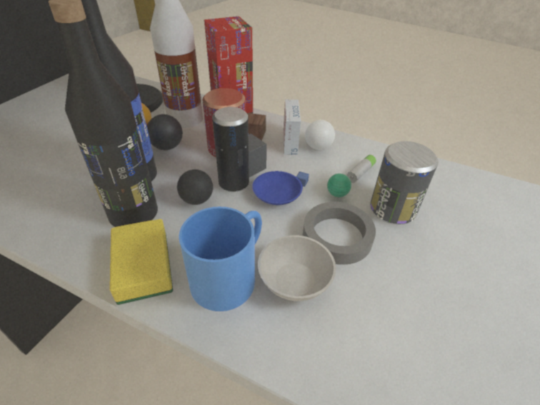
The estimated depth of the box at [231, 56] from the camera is 65.5 centimeters.
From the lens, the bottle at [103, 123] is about 43.0 centimeters away.
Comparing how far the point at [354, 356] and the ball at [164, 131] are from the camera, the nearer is the point at [354, 356].
